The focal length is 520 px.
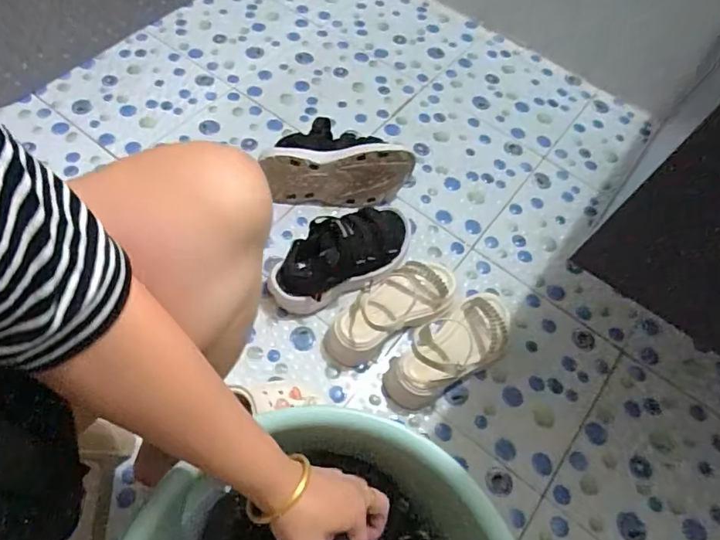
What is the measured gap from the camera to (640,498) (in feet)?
2.64

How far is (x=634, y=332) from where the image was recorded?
0.95 metres

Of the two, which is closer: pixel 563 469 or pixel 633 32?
pixel 563 469

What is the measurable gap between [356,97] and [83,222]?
3.160ft

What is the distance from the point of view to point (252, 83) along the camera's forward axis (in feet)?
3.70

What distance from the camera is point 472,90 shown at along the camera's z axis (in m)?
1.24

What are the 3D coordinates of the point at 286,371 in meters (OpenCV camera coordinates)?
(-0.115, 0.157, 0.791)

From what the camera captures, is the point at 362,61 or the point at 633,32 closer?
the point at 362,61

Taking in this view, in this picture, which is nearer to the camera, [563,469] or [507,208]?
[563,469]

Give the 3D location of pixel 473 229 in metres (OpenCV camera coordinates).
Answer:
(0.210, -0.076, 1.010)

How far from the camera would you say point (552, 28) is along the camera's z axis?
148.8 cm

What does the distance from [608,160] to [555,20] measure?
520 mm

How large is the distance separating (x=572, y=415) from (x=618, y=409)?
0.08 m

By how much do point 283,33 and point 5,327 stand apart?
1.16 m

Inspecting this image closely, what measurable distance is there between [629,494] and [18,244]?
2.851 ft

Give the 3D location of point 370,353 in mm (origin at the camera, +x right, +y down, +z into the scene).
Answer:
(14, 132, 825)

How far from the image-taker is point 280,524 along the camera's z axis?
0.37m

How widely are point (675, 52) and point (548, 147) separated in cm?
53.0

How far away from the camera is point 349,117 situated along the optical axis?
1.12m

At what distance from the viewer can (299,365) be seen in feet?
2.63

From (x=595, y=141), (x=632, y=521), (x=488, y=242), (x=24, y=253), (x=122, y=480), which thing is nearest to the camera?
(x=24, y=253)

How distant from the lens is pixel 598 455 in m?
0.83

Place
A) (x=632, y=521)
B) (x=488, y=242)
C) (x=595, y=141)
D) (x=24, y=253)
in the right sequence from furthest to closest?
(x=595, y=141) > (x=488, y=242) > (x=632, y=521) > (x=24, y=253)
